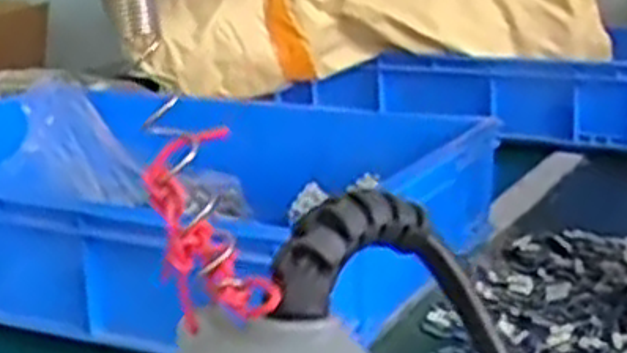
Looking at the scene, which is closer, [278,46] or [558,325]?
[558,325]

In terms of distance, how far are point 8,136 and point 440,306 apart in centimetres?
56.3

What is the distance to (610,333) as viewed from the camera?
2.622 ft

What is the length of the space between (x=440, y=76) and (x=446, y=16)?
0.10m

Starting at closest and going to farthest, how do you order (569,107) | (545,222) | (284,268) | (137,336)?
(284,268) < (137,336) < (545,222) < (569,107)

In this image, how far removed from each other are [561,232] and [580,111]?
35.0 cm

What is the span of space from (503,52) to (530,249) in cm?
51.5

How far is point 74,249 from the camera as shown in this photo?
80.2 cm

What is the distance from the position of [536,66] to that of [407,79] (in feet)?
0.62

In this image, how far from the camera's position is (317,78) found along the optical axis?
1.48 meters

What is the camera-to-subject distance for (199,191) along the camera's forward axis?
3.183 ft

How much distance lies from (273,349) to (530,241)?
0.89 m

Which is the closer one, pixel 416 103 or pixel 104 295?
pixel 104 295

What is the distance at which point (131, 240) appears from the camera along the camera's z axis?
2.533ft

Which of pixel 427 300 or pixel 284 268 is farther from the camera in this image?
pixel 427 300

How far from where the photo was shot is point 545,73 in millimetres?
1360

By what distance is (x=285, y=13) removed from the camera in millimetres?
1417

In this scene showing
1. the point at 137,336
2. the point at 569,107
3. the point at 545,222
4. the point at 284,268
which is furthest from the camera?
the point at 569,107

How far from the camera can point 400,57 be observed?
1.45 m

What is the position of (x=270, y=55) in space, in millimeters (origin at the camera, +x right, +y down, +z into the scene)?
(-61, -169, 1424)

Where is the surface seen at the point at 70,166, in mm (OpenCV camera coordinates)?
(-232, -10, 975)

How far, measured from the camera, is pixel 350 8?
4.682ft

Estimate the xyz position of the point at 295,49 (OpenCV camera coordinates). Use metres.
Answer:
(-0.025, -0.178, 1.424)
